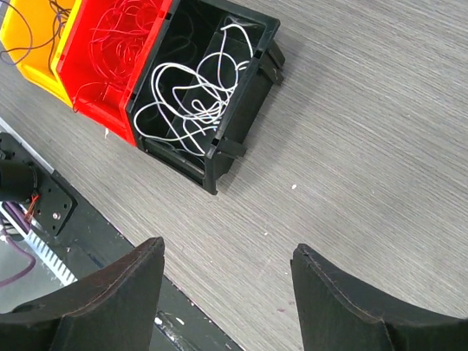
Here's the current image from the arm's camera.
remaining end effector advance to the black bin at (191, 35) - 30.7 centimetres
the black bin at (191, 35) lateral offset from jaws - 4.4 centimetres to the left
